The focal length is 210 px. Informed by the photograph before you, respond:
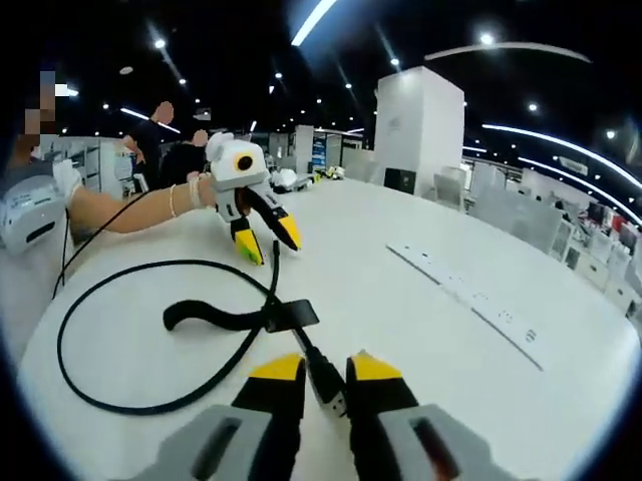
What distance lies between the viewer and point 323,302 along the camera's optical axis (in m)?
0.20

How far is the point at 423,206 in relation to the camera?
733 millimetres

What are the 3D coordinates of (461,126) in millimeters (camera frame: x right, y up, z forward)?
(2191, 2059, 2346)

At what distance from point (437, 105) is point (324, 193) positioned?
9.096ft

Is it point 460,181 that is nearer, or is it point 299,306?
point 299,306

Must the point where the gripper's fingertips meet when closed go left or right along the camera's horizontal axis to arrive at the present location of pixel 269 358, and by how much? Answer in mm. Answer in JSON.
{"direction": "left", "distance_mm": 50}

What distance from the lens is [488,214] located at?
705 mm

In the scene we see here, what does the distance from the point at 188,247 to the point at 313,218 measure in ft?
0.87

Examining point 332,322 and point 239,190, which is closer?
point 332,322

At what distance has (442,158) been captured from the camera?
2470mm

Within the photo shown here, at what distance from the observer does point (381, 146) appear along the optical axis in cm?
295.3

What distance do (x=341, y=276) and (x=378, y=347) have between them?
0.11 metres

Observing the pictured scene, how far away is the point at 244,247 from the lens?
253 millimetres

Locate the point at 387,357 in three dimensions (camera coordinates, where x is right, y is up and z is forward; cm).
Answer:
(4.8, -7.5, 14.0)

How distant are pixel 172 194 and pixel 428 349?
1.476 ft

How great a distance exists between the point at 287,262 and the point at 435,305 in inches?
7.23

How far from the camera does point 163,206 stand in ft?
1.02

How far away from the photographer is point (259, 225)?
15.55 inches

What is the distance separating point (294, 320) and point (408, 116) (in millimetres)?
3154

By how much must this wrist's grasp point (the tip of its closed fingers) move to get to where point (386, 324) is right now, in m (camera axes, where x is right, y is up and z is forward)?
(0.044, -0.004, 0.045)

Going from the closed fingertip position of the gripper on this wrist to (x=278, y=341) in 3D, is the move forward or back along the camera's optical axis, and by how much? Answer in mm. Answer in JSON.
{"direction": "forward", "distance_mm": 22}

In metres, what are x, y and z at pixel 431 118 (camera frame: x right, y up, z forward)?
(1.462, 1.864, 2.136)

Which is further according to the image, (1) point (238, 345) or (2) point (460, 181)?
(2) point (460, 181)

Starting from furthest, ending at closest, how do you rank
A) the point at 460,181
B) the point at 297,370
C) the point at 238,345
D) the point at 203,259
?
the point at 460,181
the point at 203,259
the point at 238,345
the point at 297,370

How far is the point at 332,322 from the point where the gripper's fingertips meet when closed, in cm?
4.6

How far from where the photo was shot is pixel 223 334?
0.15 metres

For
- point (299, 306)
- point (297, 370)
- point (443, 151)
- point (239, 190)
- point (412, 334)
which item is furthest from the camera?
point (443, 151)
